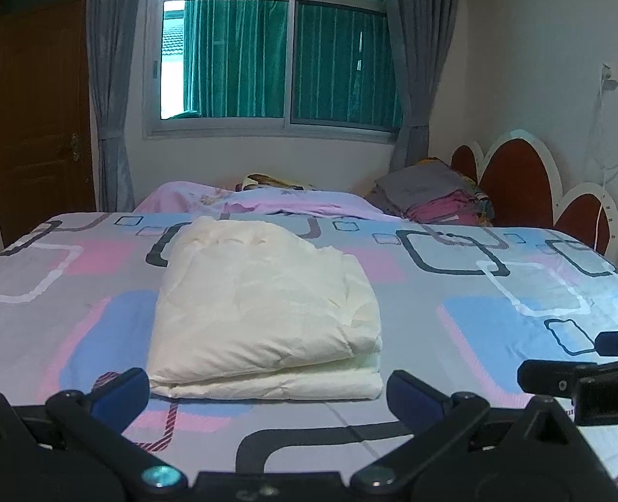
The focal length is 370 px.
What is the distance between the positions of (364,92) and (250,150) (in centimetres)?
81.4

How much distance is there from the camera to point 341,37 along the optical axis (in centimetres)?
199.6

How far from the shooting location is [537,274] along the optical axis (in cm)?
75.0

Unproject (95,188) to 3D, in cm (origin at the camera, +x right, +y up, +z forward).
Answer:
(-127.9, 40.7, 192.3)

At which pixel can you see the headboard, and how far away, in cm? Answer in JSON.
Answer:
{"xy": [518, 184], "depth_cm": 165.7}

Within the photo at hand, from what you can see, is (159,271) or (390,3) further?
(390,3)

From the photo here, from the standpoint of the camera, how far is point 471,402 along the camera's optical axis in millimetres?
87

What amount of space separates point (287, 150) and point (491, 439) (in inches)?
85.98

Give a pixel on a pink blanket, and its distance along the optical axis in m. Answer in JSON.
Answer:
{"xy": [278, 201], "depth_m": 1.125}

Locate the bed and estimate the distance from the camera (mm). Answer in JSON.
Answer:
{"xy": [34, 306], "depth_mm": 445}

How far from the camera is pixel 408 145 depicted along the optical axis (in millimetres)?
2198

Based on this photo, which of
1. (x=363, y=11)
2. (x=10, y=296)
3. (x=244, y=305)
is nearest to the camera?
(x=244, y=305)

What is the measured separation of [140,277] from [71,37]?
6.407 ft

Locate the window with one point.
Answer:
[278, 57]

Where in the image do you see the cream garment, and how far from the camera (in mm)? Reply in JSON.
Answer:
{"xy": [263, 316], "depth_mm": 387}

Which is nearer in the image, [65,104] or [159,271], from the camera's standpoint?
[159,271]

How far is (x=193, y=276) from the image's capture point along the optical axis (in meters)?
0.45

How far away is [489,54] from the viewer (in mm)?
1828

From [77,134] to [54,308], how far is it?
1840mm

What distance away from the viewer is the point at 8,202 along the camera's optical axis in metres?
1.81

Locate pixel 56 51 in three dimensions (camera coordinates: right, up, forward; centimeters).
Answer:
(-143.4, 123.9, 153.5)

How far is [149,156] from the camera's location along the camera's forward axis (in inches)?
78.44
